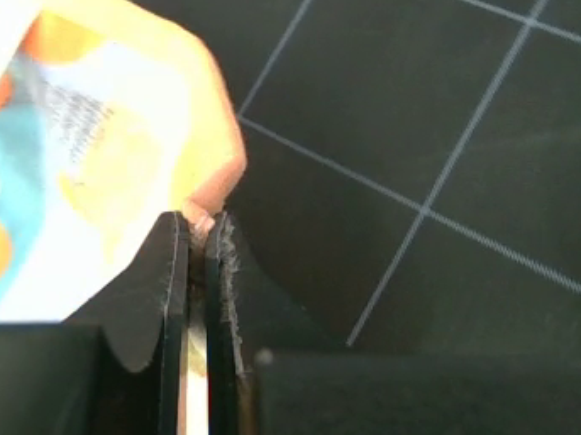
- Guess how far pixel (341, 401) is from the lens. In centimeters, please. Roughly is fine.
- About 4 cm
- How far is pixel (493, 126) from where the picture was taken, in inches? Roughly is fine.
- About 13 in
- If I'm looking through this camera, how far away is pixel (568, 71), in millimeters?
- About 324 mm
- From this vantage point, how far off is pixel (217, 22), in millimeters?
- About 371 mm
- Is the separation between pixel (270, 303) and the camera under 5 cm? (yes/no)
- No
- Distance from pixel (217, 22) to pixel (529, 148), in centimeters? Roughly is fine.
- About 18 cm
